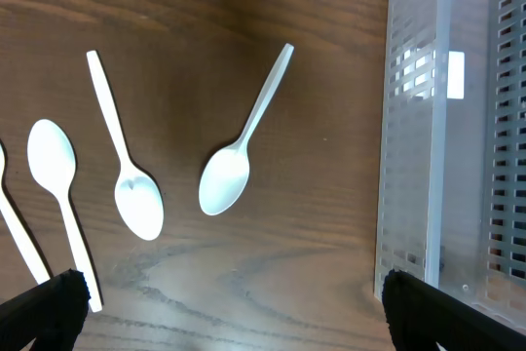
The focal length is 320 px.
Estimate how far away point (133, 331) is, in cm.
27.5
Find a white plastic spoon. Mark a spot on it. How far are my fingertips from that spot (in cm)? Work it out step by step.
Where the fingertips would meet: pixel (229, 288), depth ≈ 9.5 cm
White plastic spoon: pixel (137, 194), depth ≈ 27.3 cm
Forward = object depth - fingertip depth = 27.3 - 9.5 = 17.8 cm
Right of the fingertips ≈ -8.1 cm
Down from the fingertips ≈ -1.8 cm
Distance = √(forward² + right² + down²) = √(17.8² + (-8.1)² + (-1.8)²) = 19.6 cm
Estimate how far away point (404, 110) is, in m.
0.26
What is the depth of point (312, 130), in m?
0.29
